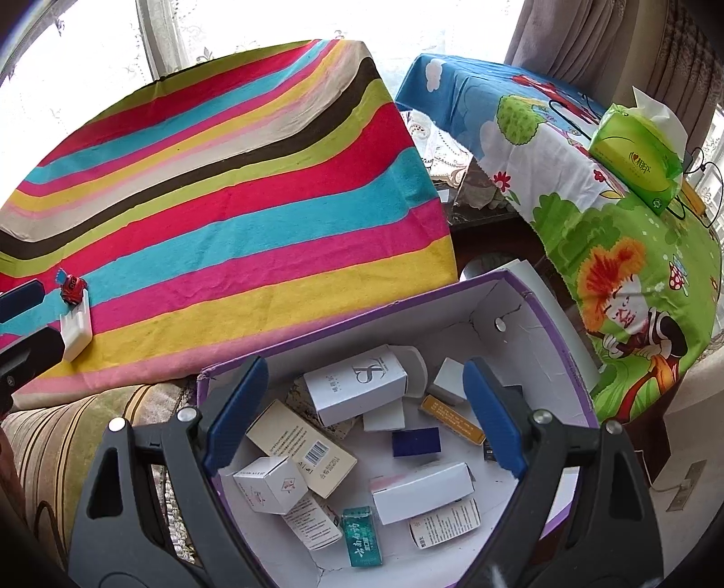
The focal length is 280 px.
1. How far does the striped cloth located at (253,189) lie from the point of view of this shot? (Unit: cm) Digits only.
32.3
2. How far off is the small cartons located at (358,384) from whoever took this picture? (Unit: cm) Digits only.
22.6
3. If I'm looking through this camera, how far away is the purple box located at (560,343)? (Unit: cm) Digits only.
20.9
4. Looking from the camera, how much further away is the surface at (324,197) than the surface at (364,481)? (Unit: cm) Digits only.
7.4
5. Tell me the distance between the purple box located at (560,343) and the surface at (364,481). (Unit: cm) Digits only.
24.1
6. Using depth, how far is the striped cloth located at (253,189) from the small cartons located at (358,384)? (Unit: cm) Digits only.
26.6
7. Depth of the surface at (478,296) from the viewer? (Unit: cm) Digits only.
28.1
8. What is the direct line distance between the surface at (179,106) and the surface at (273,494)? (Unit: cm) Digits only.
70.6
